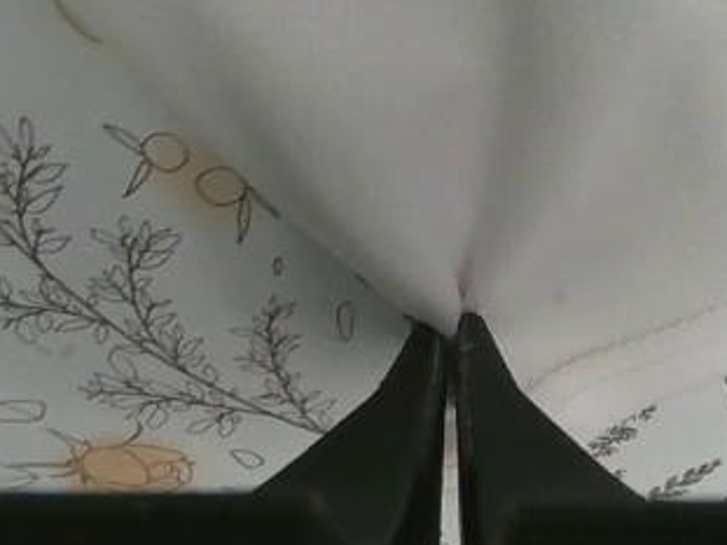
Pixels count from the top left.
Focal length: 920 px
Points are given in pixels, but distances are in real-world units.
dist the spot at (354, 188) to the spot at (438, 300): 1in
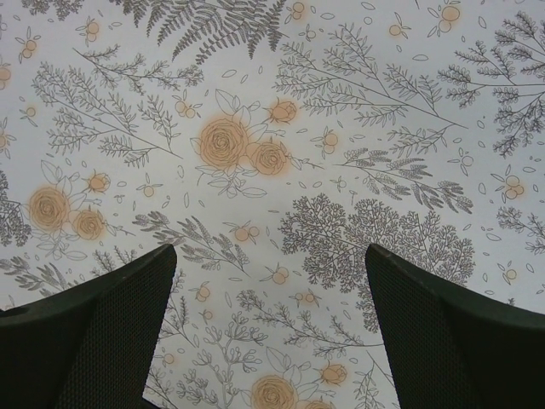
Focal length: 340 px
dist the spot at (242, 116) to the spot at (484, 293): 9in
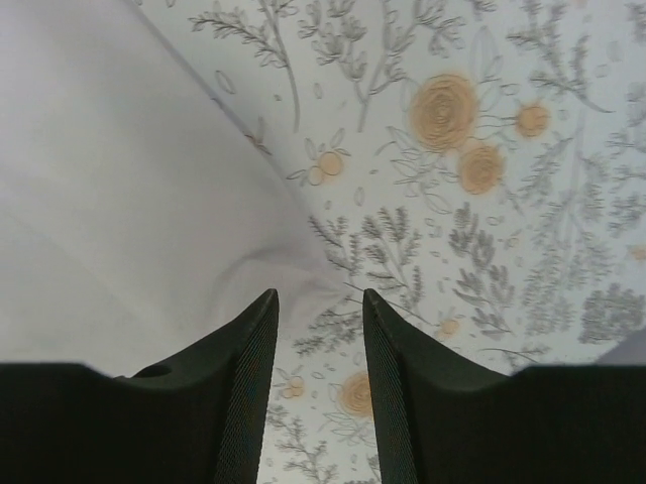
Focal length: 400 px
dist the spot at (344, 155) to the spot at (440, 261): 4in
